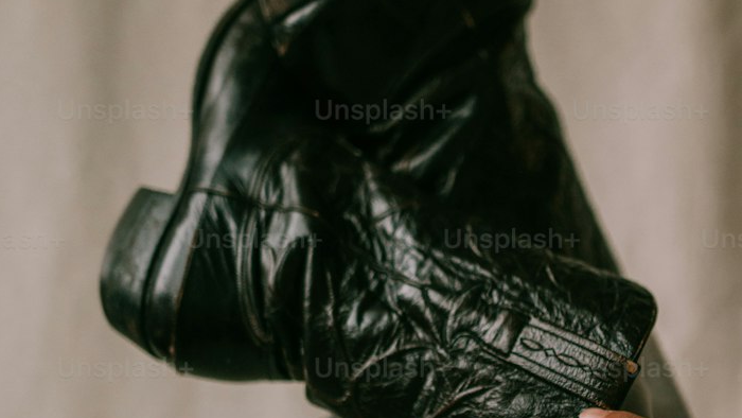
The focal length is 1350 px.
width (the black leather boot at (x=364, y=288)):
0.090 metres
